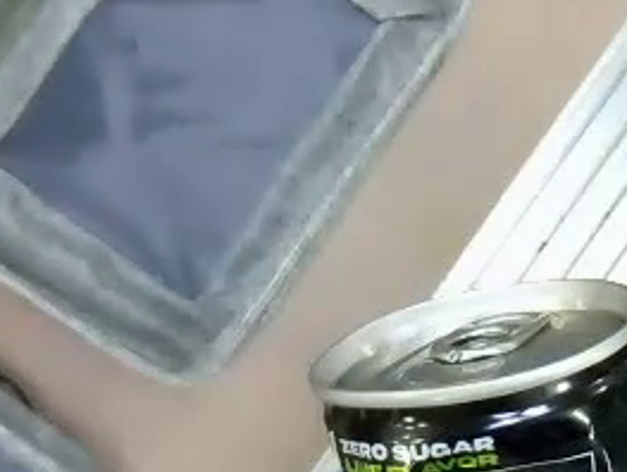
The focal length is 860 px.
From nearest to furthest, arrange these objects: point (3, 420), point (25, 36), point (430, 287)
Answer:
1. point (3, 420)
2. point (25, 36)
3. point (430, 287)

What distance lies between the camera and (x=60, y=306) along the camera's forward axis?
0.454 meters

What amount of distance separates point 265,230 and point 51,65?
0.169 m

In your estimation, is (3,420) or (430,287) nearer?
(3,420)

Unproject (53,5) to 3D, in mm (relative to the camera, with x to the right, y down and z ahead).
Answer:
(-159, -140, 498)

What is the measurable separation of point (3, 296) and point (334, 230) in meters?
0.211

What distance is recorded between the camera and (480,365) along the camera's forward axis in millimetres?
111

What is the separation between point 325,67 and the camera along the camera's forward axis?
20.77 inches

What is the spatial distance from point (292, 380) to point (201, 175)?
0.136 m

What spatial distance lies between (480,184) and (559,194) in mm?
177

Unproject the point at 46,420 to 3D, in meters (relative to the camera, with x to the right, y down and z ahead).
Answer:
(-0.162, 0.105, 0.496)

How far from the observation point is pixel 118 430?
0.522 meters

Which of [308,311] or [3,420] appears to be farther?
[308,311]

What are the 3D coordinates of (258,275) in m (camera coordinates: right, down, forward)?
(-0.033, 0.023, 0.522)

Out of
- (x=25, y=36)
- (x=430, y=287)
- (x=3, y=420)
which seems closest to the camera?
(x=3, y=420)

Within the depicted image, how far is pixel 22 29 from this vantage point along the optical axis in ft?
1.580

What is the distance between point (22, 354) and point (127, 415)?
0.077m

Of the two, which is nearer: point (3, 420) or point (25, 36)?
point (3, 420)

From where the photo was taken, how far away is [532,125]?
537 mm

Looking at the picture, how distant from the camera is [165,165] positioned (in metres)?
0.521

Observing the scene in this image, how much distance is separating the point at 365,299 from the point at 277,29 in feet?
0.574

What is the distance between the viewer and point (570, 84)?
1.767ft

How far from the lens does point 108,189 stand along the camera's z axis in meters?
0.518
